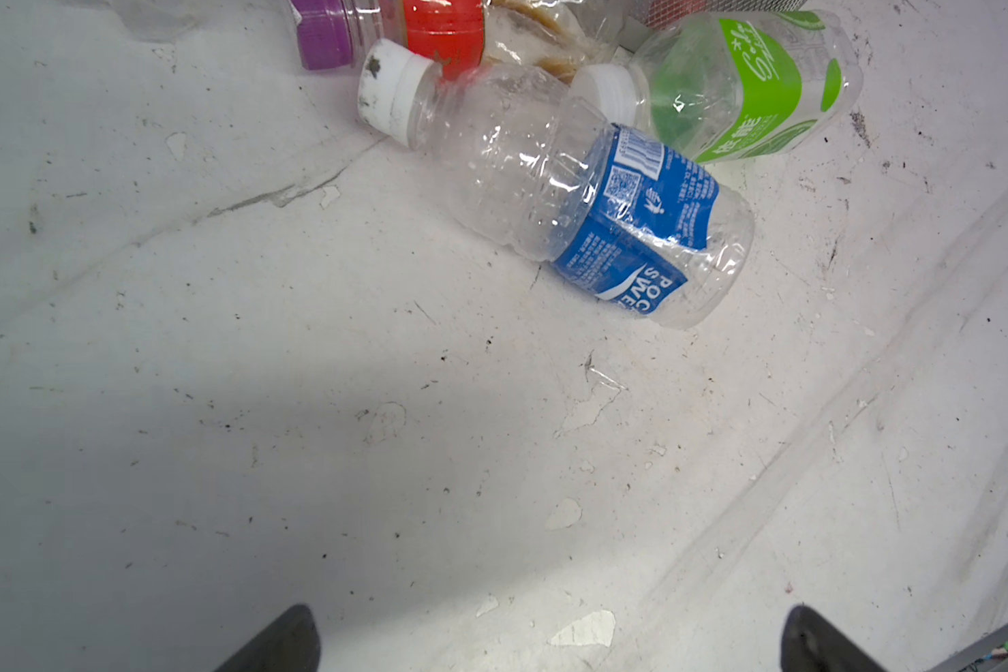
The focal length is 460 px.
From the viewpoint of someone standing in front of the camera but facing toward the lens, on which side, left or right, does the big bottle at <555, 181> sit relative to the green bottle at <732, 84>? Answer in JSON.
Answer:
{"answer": "right"}
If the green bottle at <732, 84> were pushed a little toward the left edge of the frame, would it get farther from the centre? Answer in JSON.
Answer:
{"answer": "no"}
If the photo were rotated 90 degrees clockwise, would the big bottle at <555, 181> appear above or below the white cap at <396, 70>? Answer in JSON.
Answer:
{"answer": "below"}
